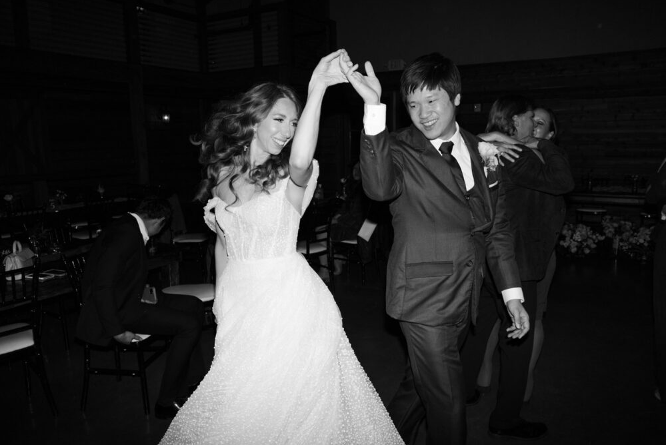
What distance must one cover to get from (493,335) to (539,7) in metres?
8.14

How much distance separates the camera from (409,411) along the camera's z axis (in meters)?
2.37

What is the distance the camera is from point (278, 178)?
2.06m

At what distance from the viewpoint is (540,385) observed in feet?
11.6

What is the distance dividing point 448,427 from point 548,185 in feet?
4.30

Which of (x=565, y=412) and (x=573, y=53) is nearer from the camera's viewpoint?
(x=565, y=412)

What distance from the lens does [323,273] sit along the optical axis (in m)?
6.43

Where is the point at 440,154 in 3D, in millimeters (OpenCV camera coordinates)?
(433, -275, 2048)

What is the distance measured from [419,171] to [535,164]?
2.98ft

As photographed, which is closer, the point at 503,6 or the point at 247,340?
the point at 247,340

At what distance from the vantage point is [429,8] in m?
10.5

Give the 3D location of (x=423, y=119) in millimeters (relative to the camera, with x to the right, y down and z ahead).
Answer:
(360, -414, 2030)

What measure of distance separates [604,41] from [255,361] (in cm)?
948

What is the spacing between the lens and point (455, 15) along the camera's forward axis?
1020 centimetres

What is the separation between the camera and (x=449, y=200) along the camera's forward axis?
2035 mm

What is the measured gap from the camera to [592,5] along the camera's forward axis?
905 centimetres

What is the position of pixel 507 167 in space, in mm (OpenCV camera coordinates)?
(900, -286, 2622)

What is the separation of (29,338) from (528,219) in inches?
120

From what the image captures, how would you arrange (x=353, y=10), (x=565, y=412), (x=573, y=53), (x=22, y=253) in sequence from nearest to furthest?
(x=565, y=412)
(x=22, y=253)
(x=573, y=53)
(x=353, y=10)

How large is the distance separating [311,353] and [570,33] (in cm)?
935

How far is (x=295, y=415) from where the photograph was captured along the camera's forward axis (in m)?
1.94

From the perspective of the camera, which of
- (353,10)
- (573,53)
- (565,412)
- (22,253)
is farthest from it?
(353,10)
